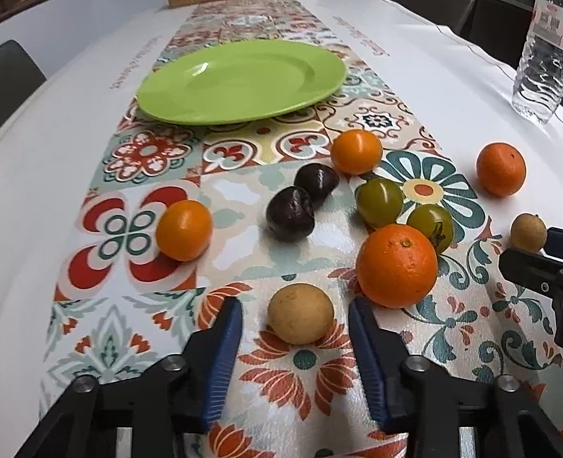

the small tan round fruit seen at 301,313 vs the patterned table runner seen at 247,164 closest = the small tan round fruit
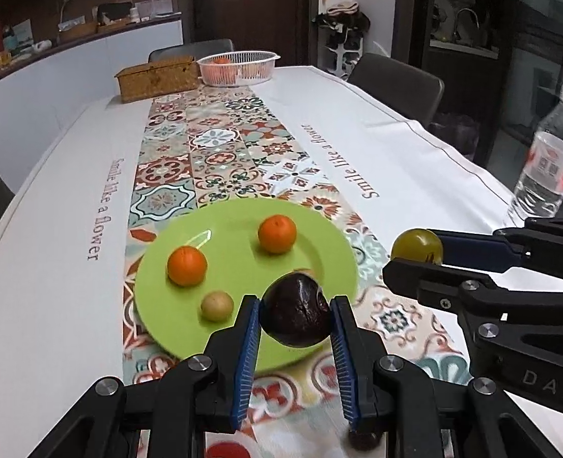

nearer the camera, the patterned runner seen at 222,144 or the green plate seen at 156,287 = the green plate
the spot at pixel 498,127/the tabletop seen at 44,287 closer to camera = the tabletop seen at 44,287
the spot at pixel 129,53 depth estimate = 57.2 in
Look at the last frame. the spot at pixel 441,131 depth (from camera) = 74.7 in
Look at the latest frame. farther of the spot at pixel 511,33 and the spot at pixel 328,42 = the spot at pixel 328,42
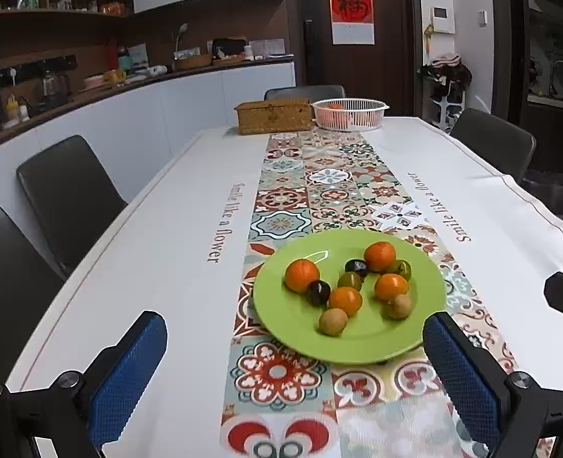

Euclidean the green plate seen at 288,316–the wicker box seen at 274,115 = 32.6 in
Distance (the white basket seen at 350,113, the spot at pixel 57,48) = 64.8 in
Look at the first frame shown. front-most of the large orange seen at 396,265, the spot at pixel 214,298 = the large orange seen at 396,265
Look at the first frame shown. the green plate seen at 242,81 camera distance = 12.0 in
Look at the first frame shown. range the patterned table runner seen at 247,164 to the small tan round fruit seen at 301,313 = 5.1 in
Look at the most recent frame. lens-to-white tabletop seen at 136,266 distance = 17.5 in
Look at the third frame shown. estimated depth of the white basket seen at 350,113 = 36.3 in
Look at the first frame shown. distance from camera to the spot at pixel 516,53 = 61.2 in
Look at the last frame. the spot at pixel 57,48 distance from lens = 47.5 in
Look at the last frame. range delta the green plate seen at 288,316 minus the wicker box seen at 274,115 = -26.8 in
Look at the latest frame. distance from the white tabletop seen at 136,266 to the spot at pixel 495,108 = 80.0 in
